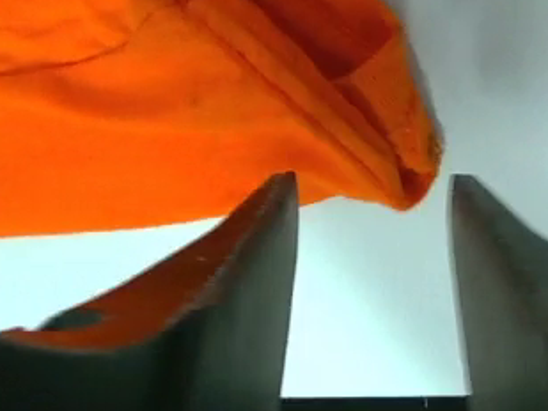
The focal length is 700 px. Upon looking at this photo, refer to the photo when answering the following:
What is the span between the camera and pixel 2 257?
0.914 ft

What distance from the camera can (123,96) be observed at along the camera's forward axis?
18.6 cm

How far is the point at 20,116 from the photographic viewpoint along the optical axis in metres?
0.204

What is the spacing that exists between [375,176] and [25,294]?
171mm

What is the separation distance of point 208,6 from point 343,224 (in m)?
0.083

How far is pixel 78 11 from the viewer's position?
0.569 ft

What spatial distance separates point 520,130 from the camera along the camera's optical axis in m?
0.166

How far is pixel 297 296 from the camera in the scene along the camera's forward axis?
24.8 cm

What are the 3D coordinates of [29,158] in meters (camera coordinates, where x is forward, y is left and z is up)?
(0.219, 0.072, 0.015)

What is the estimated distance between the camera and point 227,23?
16.0 centimetres

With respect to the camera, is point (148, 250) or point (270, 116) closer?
point (270, 116)

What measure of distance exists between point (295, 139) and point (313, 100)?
0.57 inches

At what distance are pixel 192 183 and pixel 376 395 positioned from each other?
0.397ft

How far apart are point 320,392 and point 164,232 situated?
4.01 inches

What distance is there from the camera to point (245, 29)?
160 millimetres

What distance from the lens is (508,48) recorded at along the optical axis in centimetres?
15.3

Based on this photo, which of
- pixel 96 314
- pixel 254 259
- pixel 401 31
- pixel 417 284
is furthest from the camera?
pixel 417 284

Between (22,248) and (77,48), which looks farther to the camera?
(22,248)

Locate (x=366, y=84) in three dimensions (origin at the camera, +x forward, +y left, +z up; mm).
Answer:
(165, -22, 29)

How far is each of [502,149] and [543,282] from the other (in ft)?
0.314

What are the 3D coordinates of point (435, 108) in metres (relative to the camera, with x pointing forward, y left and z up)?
(0.172, -0.041, 0.025)

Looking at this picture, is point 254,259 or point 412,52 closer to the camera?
point 254,259

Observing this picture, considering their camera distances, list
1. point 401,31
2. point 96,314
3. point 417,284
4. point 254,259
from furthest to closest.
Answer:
point 417,284, point 401,31, point 254,259, point 96,314
